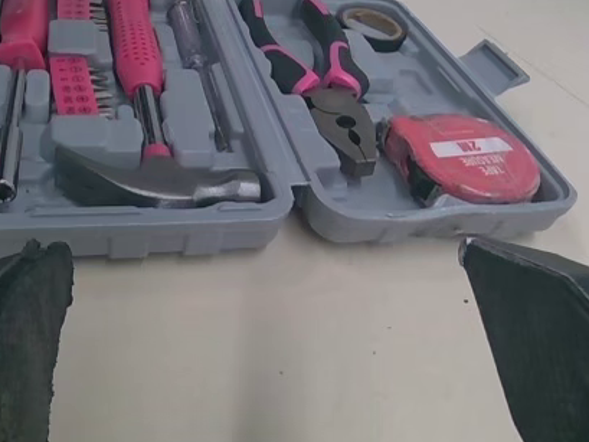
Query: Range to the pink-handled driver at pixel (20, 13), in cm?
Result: Maybe 24.9 cm.
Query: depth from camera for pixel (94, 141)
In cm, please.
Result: Approximately 20.6 cm.
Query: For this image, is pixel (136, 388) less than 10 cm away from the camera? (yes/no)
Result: No
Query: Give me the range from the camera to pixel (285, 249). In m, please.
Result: 0.218 m from the camera.
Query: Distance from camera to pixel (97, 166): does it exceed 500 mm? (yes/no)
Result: No
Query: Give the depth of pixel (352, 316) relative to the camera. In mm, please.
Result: Roughly 206 mm.
